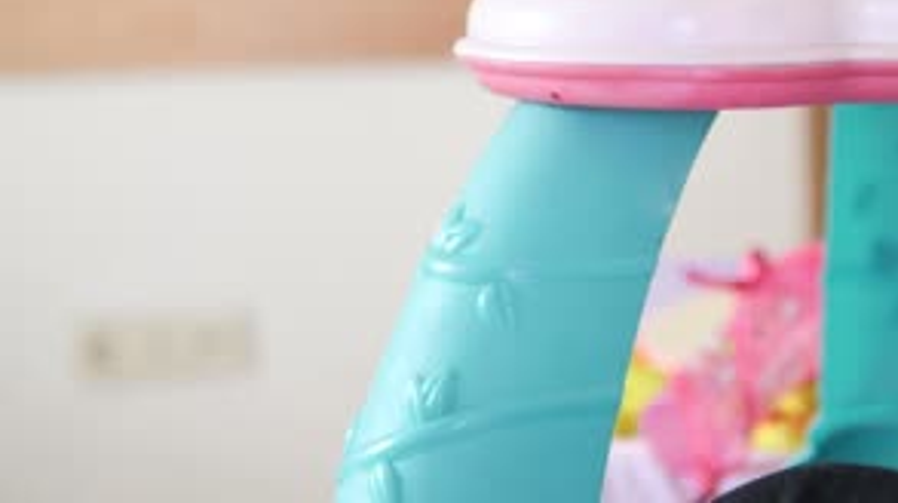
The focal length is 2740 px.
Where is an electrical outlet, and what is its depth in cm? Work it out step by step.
Position in the image: (170, 348)
Edges: (81, 351), (255, 341)
Span in the image = √((255 − 81)² + (351 − 341)²) = 174 px
True span ≈ 15.0 cm
Depth = focal length × true span / span in the image = 2740 × 15.0 / 174 = 236.2 cm
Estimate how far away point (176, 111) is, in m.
2.349
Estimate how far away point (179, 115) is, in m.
2.349
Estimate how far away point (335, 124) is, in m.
2.379
